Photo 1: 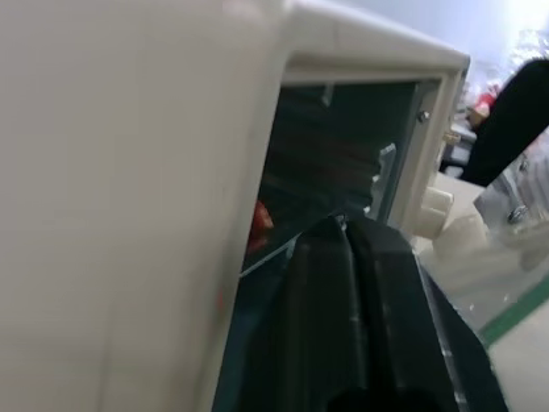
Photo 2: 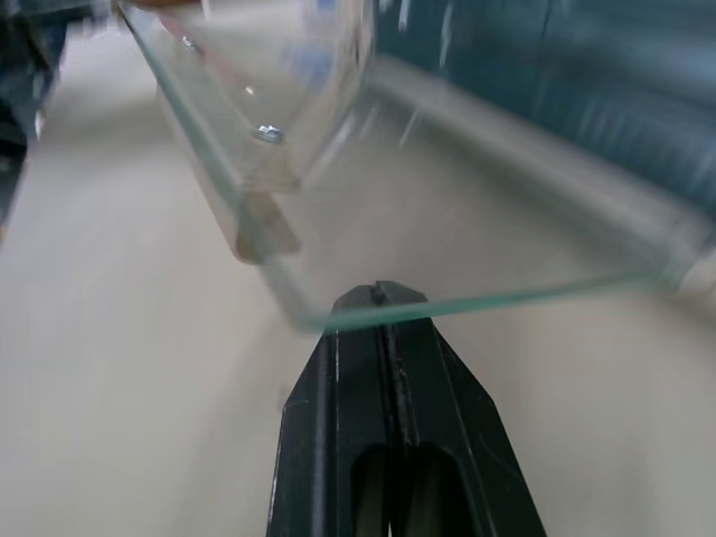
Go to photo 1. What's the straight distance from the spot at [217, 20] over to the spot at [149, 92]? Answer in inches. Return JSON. {"answer_in": 0.6}
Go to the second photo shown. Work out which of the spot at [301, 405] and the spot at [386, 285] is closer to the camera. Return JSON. {"answer": "spot at [301, 405]"}
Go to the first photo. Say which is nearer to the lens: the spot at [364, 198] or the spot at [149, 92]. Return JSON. {"answer": "spot at [149, 92]"}
